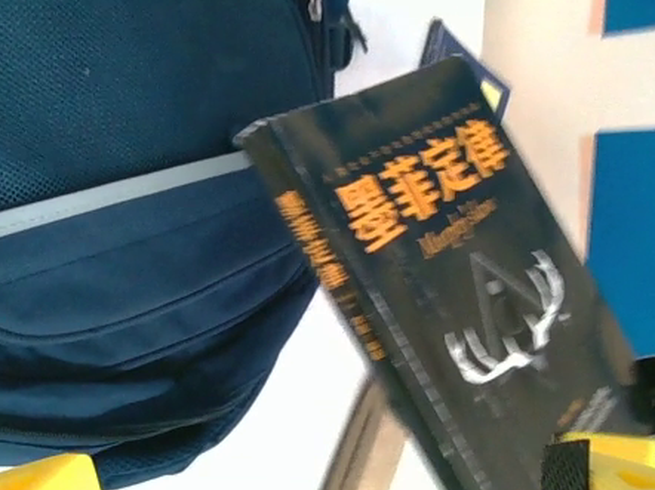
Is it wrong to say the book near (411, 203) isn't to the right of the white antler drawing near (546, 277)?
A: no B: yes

A: no

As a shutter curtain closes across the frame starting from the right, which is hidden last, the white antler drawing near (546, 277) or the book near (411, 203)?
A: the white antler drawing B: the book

B: the book

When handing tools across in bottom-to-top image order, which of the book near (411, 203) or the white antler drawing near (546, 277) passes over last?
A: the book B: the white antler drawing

A: the book

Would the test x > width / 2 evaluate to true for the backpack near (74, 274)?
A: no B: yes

A: no

